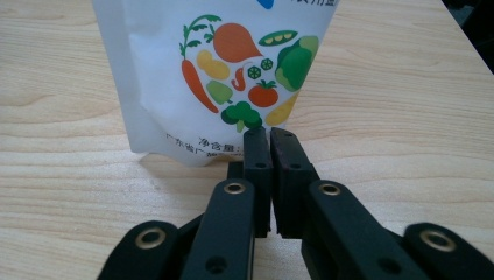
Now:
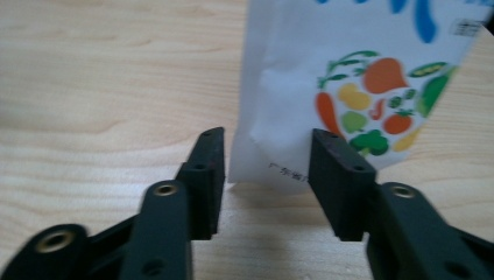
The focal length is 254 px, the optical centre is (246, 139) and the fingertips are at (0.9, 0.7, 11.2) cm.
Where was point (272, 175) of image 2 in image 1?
[170, 146]
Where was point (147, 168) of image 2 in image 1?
[62, 139]
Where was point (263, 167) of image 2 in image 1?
[162, 138]
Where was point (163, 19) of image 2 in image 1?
out of view
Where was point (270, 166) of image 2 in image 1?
[167, 137]
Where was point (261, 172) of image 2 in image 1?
[161, 142]
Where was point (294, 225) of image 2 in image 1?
[192, 195]
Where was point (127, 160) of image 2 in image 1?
[44, 131]
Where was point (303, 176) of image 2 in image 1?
[194, 148]
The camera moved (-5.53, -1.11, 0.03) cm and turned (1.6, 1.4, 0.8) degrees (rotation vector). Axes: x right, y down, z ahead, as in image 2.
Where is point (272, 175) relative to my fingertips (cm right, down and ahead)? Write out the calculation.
In image 1: (170, 146)
Lens distortion: small
Without the rotation = (170, 146) rotated by (-1.6, -1.4, -0.8) degrees = (163, 154)
Parallax in x = 163 − 272 = -109 px
Pixels from centre = 163 − 246 = -83 px
Depth = (focal length × move right − pixels from centre × move ahead) / parallax = (254 × (-5.53) − (-83) × 0.03) / (-109) = (-1404.62 − (-2.49)) / (-109) = -1402.13 / (-109) = 12.9 cm
Right of the camera = (x − centre x) × depth / focal length = (272 − 246) × 12.9 / 254 = 1.3 cm
Down from the camera = (y − centre y) × depth / focal length = (175 − 139) × 12.9 / 254 = 1.8 cm
From the fingertips = (right, down, depth) − fingertips = (1.3, 1.8, 12.9) − (0.9, 0.7, 11.2) = (0.4, 1.1, 1.7) cm
Is that point where the fingertips would close? maybe
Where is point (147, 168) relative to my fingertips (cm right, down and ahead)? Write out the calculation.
In image 1: (62, 139)
Lens distortion: small
Without the rotation = (62, 139) rotated by (-1.6, -1.4, -0.8) degrees = (52, 149)
Parallax in x = 52 − 147 = -95 px
Pixels from centre = 52 − 246 = -194 px
Depth = (focal length × move right − pixels from centre × move ahead) / parallax = (254 × (-5.53) − (-194) × 0.03) / (-95) = (-1404.62 − (-5.82)) / (-95) = -1398.8 / (-95) = 14.7 cm
Right of the camera = (x − centre x) × depth / focal length = (147 − 246) × 14.7 / 254 = -5.7 cm
Down from the camera = (y − centre y) × depth / focal length = (168 − 139) × 14.7 / 254 = 1.7 cm
From the fingertips = (right, down, depth) − fingertips = (-5.7, 1.7, 14.7) − (0.9, 0.7, 11.2) = (-6.6, 1.0, 3.5) cm
Is that point where the fingertips would close? no
